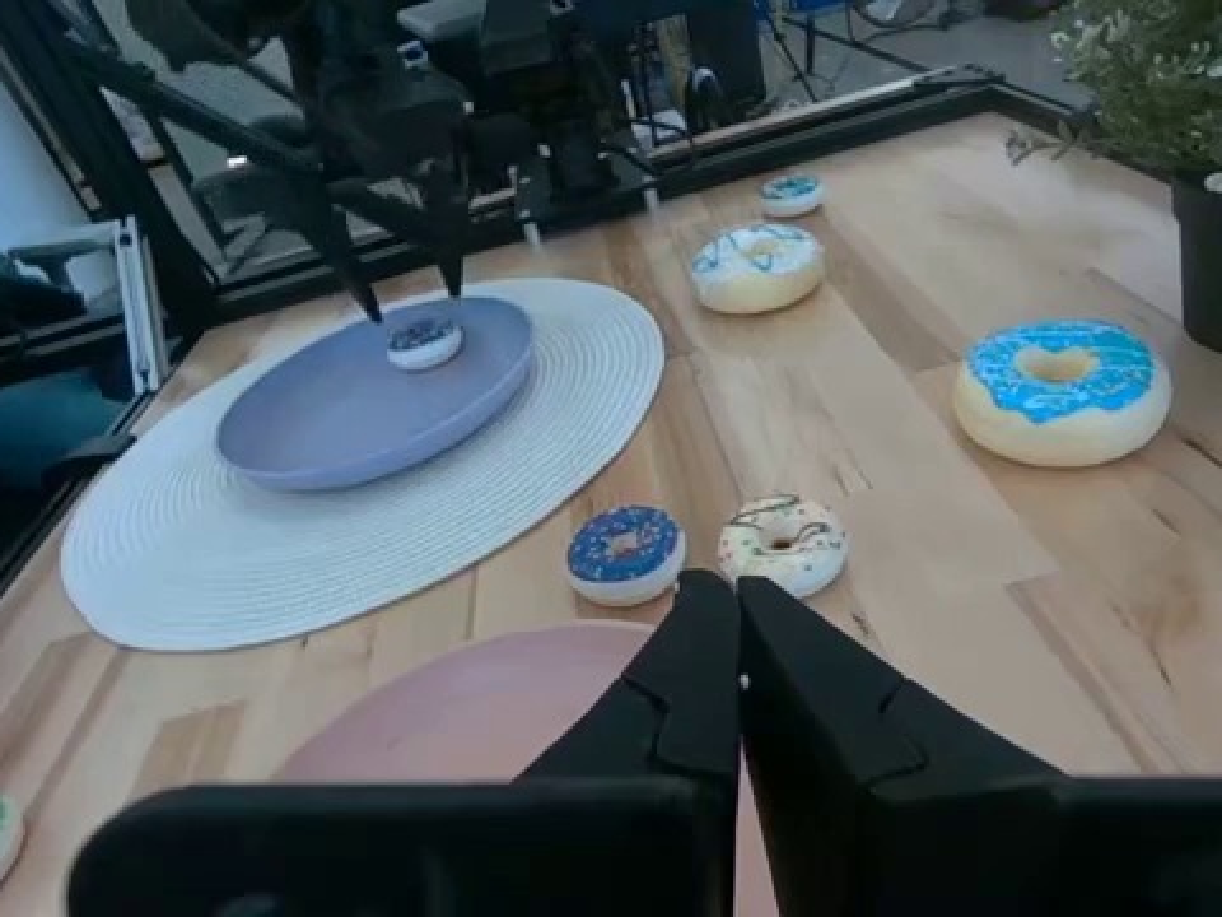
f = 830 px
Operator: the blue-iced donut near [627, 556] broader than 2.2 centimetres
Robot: yep
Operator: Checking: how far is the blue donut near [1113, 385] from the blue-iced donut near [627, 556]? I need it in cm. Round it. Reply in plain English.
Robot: Estimated: 20 centimetres.
